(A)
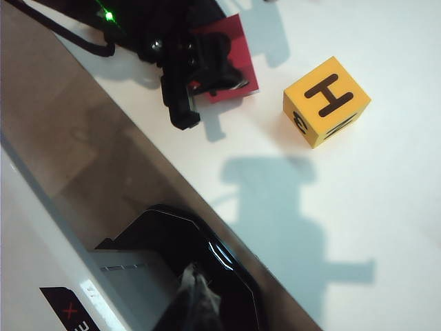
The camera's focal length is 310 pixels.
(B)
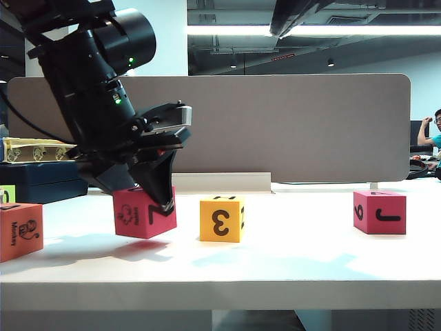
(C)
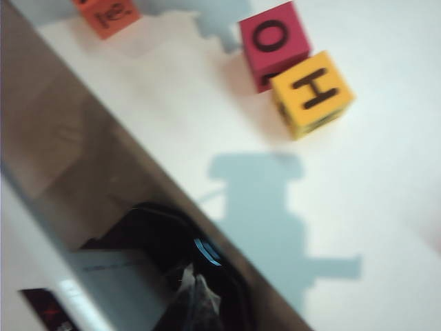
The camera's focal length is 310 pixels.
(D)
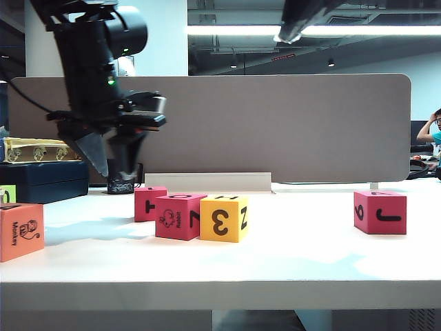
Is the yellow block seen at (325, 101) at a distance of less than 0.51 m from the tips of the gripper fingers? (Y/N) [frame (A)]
Y.
